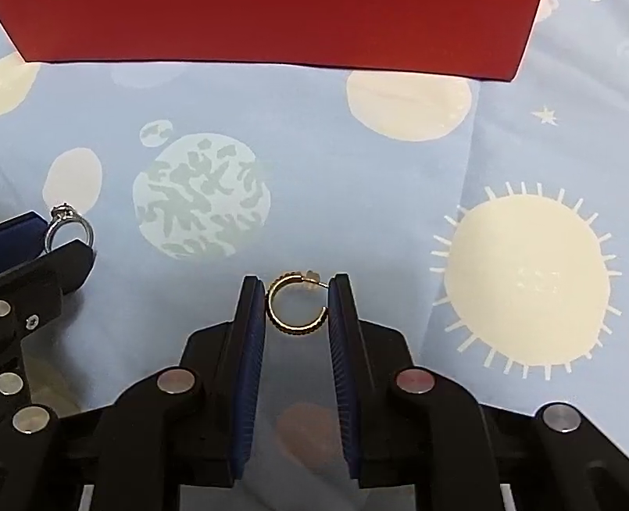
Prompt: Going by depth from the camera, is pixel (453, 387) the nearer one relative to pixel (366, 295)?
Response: yes

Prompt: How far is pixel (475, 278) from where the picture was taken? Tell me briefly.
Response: About 15.1 cm from the camera.

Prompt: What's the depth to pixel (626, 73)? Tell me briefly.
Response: 17.7 cm or so.

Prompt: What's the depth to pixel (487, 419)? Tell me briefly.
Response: That's 7.7 cm.

